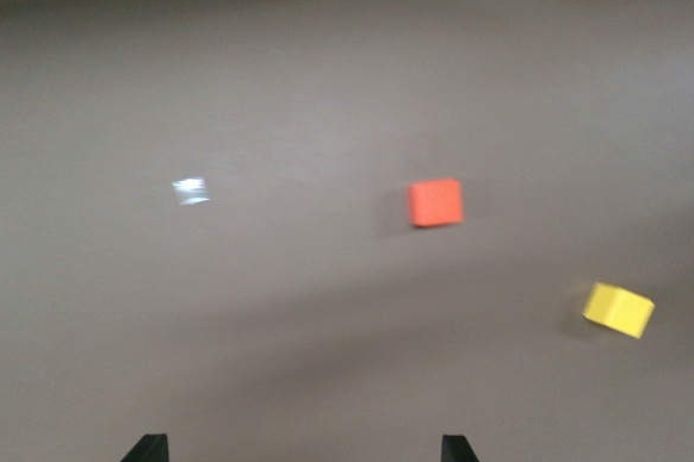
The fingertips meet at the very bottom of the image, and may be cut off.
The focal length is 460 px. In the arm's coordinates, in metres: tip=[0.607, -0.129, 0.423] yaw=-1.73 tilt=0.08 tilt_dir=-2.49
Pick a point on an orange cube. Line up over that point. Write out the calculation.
Orange cube: pixel (434, 199)
Going straight down, the gripper lands at: (309, 272)
Error right in the picture ≈ 0.148 m
Error up in the picture ≈ 0.088 m
Picture right, in the arm's axes = (cos(yaw), sin(yaw)) = (cos(-1.73), sin(-1.73)) = (-0.159, -0.987)
Picture up, in the arm's axes = (-sin(yaw), cos(yaw)) = (0.987, -0.159)
Move = error right × picture right + error up × picture up = 0.148 × (-0.159, -0.987) + 0.088 × (0.987, -0.159) = (0.063, -0.160) m
Target = tip + move = (0.607, -0.129) + (0.063, -0.160) = (0.670, -0.289) m
Distance to move = √(0.063² + (-0.160)²) = 0.172 m
Already lined up (within 0.02 m)? 0.172 ≥ 0.02, so no
